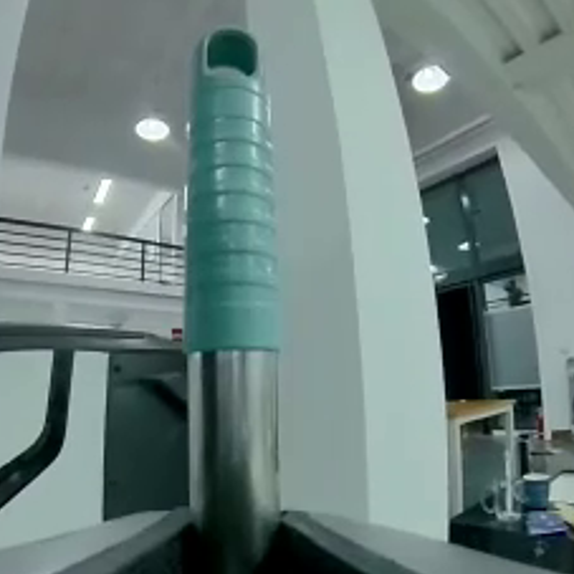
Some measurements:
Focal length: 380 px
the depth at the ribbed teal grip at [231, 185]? 3.8 in.
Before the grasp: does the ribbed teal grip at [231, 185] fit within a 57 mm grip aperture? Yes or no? yes
